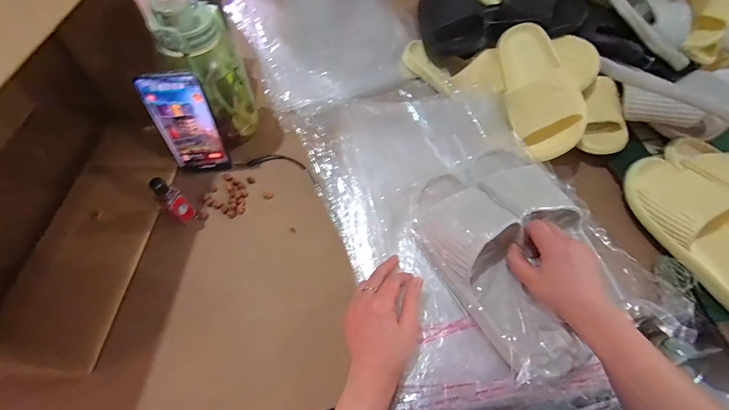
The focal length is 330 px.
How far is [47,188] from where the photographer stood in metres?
0.491

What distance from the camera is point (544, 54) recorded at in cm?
53.0

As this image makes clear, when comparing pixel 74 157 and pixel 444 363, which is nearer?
pixel 444 363

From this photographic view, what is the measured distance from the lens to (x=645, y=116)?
54.8 centimetres

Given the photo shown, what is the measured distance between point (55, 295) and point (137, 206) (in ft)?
0.445

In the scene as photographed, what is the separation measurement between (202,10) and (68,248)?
1.123 ft

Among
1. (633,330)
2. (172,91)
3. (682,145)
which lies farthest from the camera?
(682,145)

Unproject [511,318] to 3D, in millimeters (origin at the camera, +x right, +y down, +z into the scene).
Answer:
(180, 138, 400)

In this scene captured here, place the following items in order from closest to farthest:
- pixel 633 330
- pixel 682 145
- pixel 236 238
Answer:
pixel 633 330, pixel 236 238, pixel 682 145

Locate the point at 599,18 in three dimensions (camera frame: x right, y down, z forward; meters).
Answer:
(0.397, -0.315, 0.553)

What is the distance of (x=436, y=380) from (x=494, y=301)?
0.119 metres

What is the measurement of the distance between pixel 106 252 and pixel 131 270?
3.9cm

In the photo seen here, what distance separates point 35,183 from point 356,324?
1.683 ft

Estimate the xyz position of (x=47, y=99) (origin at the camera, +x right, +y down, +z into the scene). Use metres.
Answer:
(-0.482, -0.160, 0.498)

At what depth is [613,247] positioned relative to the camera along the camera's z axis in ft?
1.423

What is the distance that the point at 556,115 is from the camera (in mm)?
504

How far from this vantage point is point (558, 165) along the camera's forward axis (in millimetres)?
561

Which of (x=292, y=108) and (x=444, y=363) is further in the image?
(x=292, y=108)

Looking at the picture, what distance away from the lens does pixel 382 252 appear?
45.5 cm

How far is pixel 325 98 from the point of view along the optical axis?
23.61 inches

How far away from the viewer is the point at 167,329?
1.353 feet

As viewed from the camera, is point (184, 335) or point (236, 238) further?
point (236, 238)

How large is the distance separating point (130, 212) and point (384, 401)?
1.350 ft
